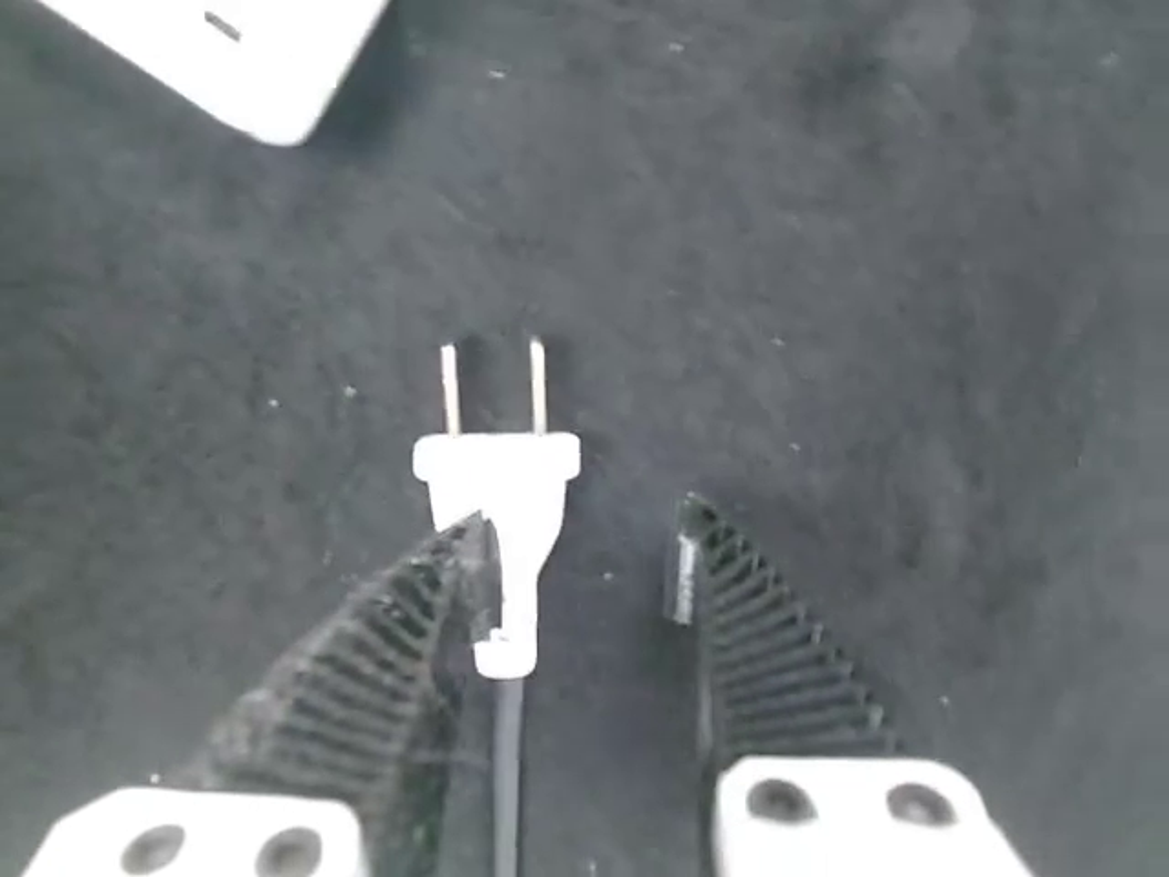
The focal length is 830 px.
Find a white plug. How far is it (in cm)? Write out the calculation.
Pixel: (508, 475)
Opposite edges: (430, 489), (562, 519)
Apparent size = √((562 − 430)² + (519 − 489)²) = 135 px
Real size ≈ 2.0 cm
Depth = focal length × real size / apparent size = 830 × 2.0 / 135 = 12.3 cm
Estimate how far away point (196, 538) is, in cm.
12.6
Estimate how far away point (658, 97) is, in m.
0.119
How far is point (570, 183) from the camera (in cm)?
12.0
